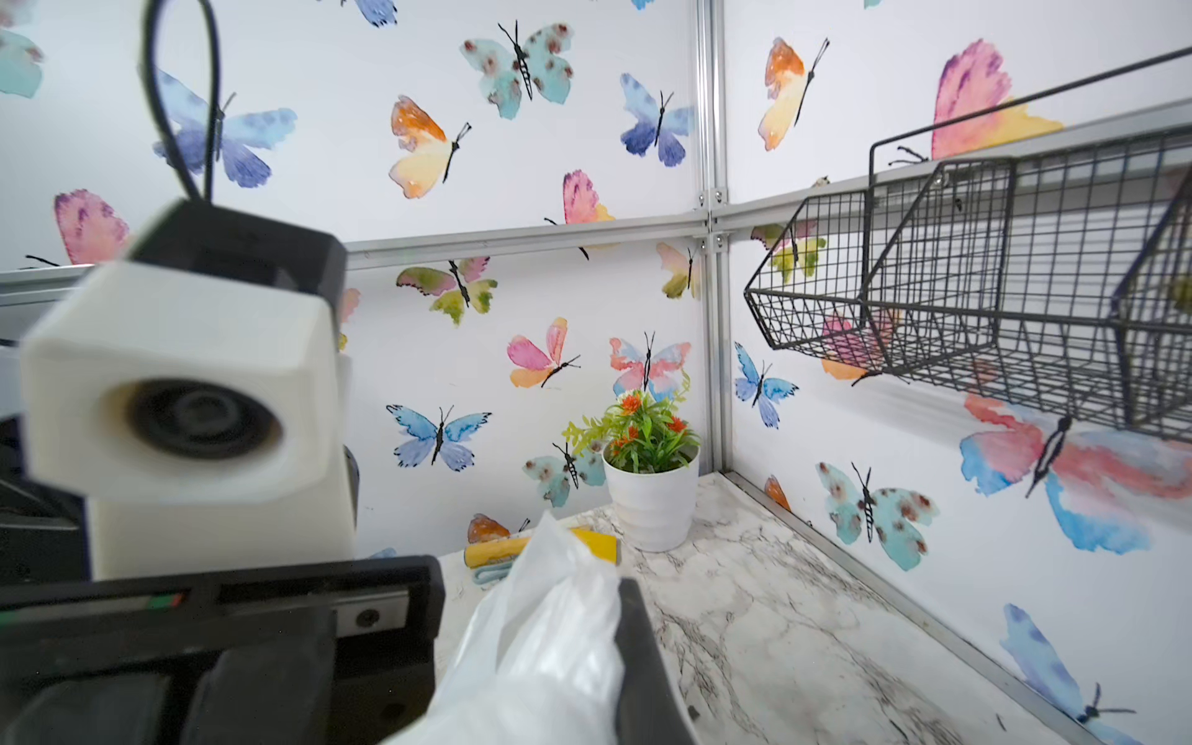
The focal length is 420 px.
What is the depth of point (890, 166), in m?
0.399
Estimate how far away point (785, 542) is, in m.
0.532
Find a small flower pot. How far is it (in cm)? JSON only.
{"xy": [652, 498], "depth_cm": 50.2}
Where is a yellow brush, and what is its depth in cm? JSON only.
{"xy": [490, 552], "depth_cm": 54.5}
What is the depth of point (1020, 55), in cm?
30.5
